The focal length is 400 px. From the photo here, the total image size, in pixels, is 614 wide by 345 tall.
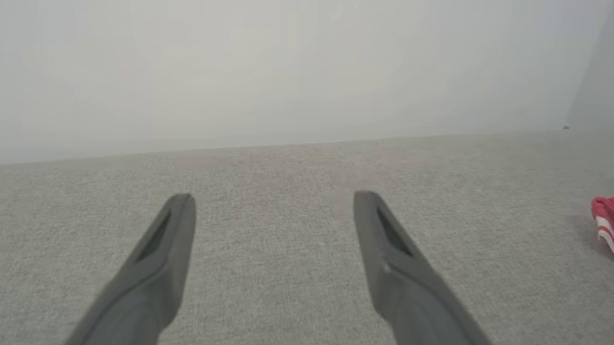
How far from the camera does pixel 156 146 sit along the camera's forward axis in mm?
548

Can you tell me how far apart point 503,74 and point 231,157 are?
48.2 cm

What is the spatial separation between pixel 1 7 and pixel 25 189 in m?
0.24

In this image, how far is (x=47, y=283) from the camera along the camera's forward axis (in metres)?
0.25

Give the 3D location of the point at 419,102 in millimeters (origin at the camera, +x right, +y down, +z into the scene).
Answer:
(175, -110, 629)

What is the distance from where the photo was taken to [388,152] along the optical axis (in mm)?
408

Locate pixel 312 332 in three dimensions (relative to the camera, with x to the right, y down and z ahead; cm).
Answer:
(0.3, 8.5, 22.4)

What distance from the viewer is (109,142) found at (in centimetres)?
53.0

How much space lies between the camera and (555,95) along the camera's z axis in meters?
0.70

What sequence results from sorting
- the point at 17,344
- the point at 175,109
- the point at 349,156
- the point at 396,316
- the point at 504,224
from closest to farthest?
1. the point at 396,316
2. the point at 17,344
3. the point at 504,224
4. the point at 349,156
5. the point at 175,109

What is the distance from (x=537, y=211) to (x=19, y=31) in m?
0.56

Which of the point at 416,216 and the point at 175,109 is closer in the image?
the point at 416,216

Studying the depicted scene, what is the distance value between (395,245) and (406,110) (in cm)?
56.4

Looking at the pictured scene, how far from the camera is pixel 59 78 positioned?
474mm

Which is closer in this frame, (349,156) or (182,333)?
(182,333)

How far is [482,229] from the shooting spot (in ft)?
0.99

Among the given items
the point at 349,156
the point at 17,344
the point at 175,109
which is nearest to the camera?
the point at 17,344

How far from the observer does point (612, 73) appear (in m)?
0.70

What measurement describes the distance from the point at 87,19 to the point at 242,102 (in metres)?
0.22

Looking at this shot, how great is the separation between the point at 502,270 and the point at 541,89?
0.53 meters

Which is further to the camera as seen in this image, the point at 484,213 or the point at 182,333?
the point at 484,213

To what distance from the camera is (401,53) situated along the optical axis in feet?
1.89

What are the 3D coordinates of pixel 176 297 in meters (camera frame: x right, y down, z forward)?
(-0.027, 0.026, 0.085)
